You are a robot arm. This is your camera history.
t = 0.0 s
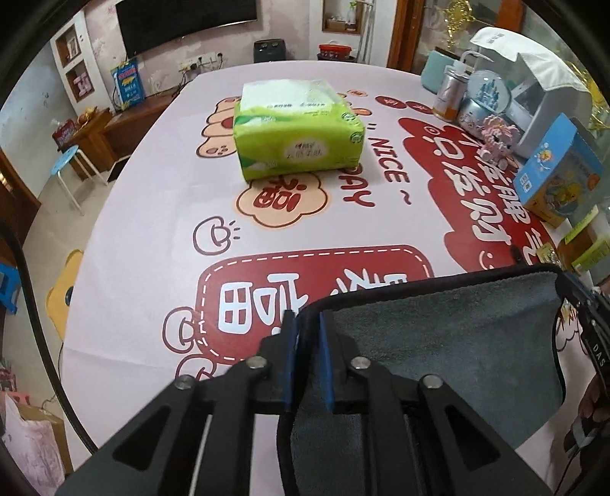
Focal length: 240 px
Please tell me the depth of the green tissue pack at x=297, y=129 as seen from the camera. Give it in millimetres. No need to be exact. 200 millimetres
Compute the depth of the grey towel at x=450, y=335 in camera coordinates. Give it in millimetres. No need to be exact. 155 millimetres
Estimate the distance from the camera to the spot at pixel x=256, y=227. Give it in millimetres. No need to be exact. 218 millimetres
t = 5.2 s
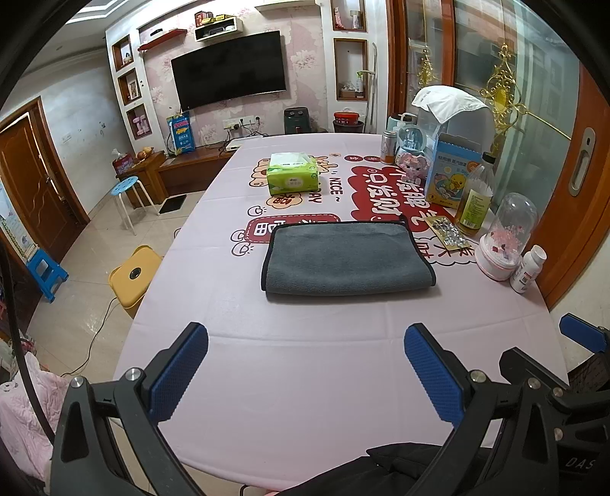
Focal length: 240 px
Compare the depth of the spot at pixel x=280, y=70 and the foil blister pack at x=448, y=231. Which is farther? The spot at pixel x=280, y=70
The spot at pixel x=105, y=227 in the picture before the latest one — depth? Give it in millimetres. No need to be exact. 222 millimetres
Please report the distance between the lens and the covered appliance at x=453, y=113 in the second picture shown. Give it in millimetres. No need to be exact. 468 millimetres
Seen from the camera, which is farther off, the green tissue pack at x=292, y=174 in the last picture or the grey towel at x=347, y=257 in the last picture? The green tissue pack
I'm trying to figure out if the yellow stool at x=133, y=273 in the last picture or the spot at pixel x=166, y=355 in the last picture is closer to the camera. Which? The spot at pixel x=166, y=355 in the last picture
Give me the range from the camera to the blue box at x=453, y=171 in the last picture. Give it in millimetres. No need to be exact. 467 millimetres
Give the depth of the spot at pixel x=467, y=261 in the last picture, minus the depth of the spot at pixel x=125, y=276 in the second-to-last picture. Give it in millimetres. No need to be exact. 221 millimetres
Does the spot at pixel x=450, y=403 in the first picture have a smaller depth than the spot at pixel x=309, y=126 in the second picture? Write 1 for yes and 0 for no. 1
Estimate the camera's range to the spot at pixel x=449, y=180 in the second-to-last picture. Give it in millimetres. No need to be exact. 260 millimetres
